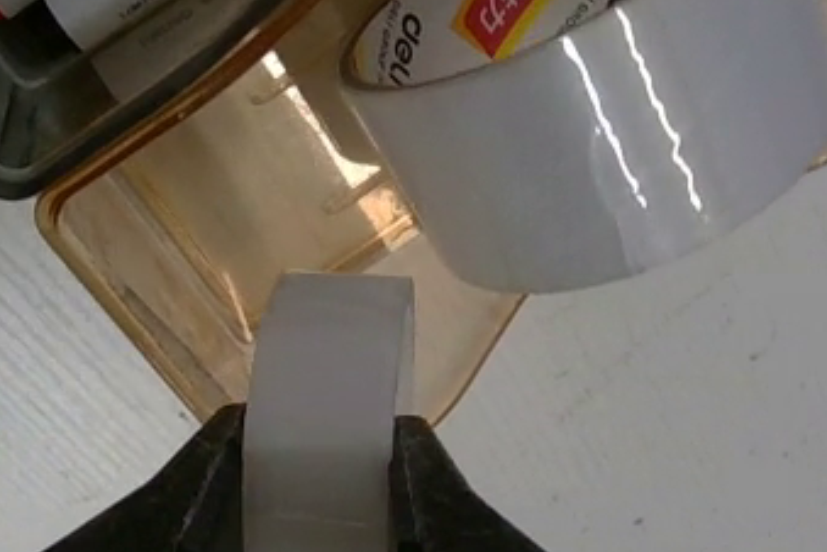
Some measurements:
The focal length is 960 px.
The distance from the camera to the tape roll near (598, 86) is 14 centimeters.
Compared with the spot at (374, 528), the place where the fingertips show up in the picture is higher.
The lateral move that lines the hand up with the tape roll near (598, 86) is 4 centimeters right.
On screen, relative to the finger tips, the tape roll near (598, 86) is higher.
